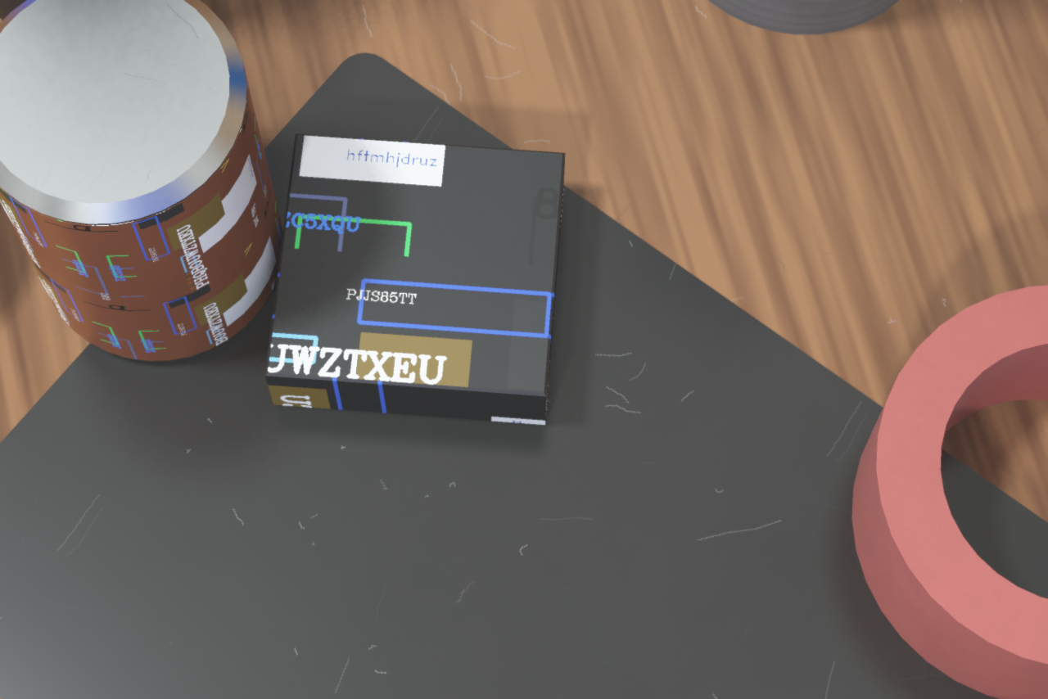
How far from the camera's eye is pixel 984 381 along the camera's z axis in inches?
25.48

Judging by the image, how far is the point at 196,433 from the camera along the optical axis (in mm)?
676

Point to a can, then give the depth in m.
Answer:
(137, 172), 0.585 m

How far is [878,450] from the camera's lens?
0.624 m

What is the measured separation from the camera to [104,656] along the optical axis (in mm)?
652

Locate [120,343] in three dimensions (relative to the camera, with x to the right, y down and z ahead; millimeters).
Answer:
(-119, -2, 667)

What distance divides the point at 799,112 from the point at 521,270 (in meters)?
0.113

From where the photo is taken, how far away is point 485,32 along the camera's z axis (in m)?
0.725

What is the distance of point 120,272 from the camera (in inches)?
24.19

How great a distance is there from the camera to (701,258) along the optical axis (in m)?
0.697

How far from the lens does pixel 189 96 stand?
0.593 m

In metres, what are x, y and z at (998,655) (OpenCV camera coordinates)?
(0.128, 0.083, 0.612)

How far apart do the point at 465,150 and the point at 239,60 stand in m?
0.100

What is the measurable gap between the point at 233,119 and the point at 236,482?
0.127 metres

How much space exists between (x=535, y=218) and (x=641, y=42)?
0.282ft

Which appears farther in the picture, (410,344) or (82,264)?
(410,344)

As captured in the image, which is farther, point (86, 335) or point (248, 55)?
point (248, 55)

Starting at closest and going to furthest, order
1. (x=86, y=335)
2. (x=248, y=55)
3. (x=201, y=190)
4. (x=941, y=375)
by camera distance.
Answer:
(x=201, y=190) → (x=941, y=375) → (x=86, y=335) → (x=248, y=55)
